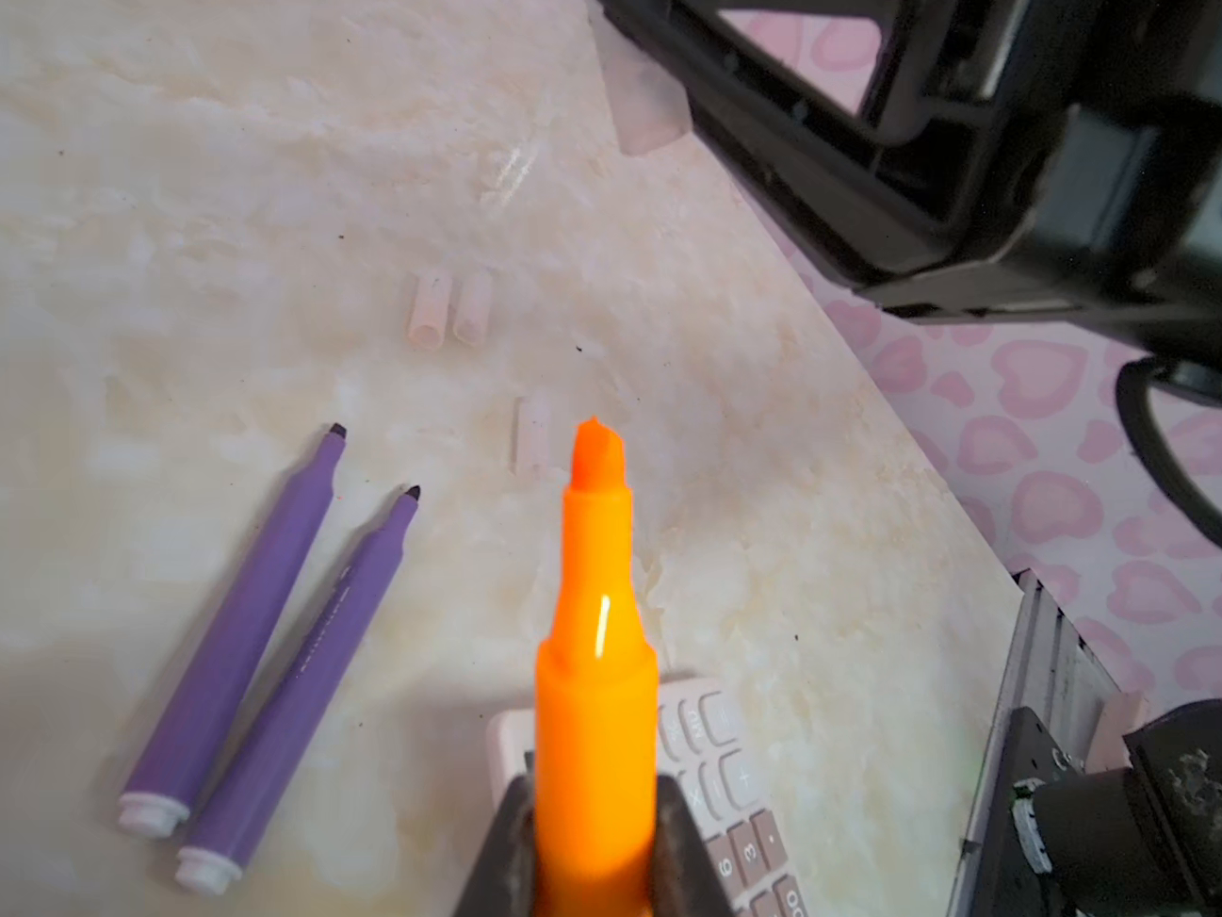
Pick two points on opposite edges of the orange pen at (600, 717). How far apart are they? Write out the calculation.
Actual span ~ 1.3 cm
Edges: (536, 717), (655, 718)
Apparent span = sqrt((655 - 536)**2 + (718 - 717)**2) = 119 px
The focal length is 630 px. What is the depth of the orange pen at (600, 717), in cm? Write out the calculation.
Distance = focal length * actual span / apparent span = 630 * 1.3 / 119 = 6.9 cm
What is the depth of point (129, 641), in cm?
16.7
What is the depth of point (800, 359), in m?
0.534
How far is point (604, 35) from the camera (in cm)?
12.1
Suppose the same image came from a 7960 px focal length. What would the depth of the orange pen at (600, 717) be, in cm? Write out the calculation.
Distance = focal length * actual span / apparent span = 7960 * 1.3 / 119 = 87.0 cm
